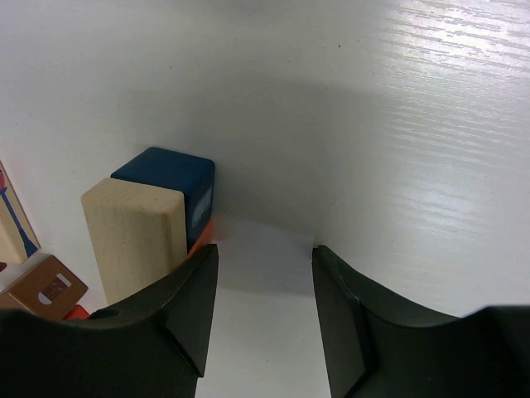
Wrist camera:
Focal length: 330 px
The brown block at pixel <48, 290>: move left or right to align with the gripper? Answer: Right.
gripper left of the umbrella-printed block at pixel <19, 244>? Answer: No.
